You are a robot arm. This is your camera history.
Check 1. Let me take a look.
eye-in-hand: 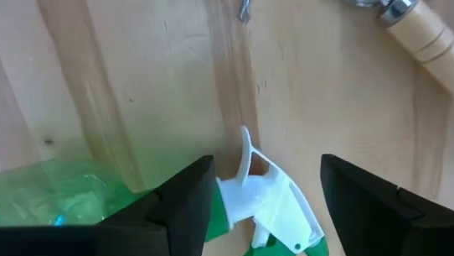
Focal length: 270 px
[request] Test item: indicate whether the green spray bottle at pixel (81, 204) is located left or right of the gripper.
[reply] left
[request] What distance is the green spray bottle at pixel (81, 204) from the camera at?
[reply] 0.145 m
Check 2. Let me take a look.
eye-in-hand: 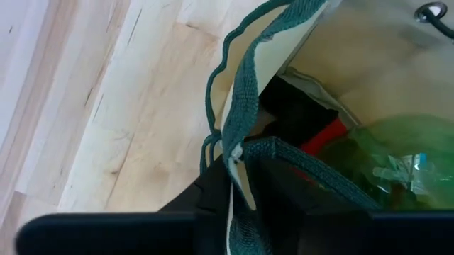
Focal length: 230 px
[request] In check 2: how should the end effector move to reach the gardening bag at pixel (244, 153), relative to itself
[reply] left by 0.003 m, up by 0.014 m, back by 0.014 m
